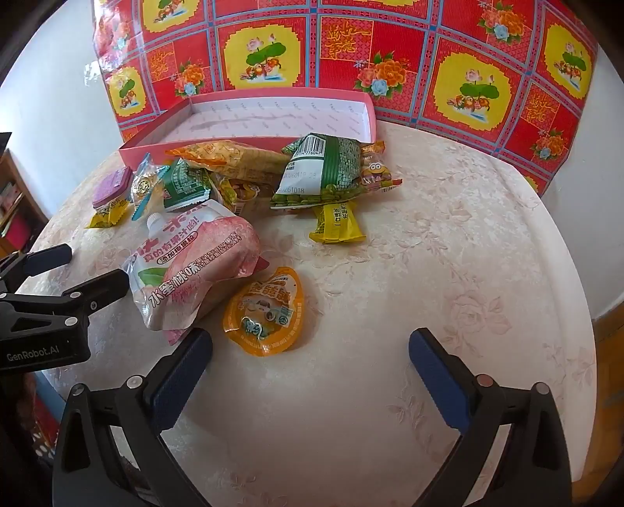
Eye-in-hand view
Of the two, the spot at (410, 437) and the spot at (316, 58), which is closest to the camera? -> The spot at (410, 437), I think.
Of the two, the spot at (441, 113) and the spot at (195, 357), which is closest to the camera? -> The spot at (195, 357), I think.
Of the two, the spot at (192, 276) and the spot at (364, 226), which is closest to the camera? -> The spot at (192, 276), I think.
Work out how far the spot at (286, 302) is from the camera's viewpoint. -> Roughly 10.7cm.
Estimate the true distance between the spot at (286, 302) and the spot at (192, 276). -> About 4.4cm apart.
